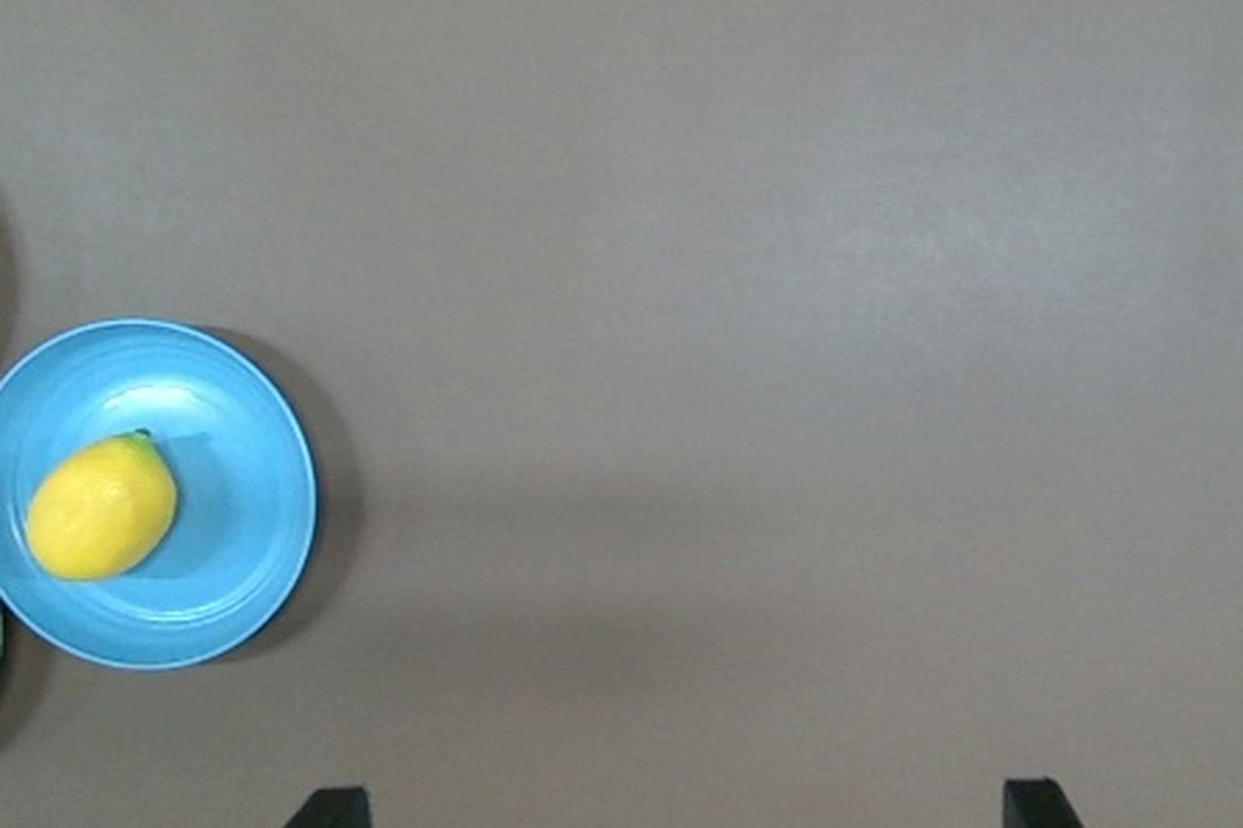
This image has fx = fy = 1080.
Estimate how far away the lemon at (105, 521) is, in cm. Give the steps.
Actual size ~ 6.9 cm
Opposite edges: (72, 454), (129, 568)
Size in pixels = sqrt((129 - 72)**2 + (568 - 454)**2) = 127 px
Distance from the camera = focal length * actual size / size in pixels = 1080 * 6.9 / 127 = 58.7 cm
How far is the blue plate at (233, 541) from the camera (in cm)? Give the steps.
Actual size ~ 20.0 cm
Opposite edges: (139, 319), (139, 668)
Size in pixels = 668 - 319 = 349 px
Distance from the camera = focal length * actual size / size in pixels = 1080 * 20.0 / 349 = 61.9 cm
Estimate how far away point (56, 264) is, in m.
0.610
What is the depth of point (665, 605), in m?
0.619
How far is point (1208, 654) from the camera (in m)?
0.615
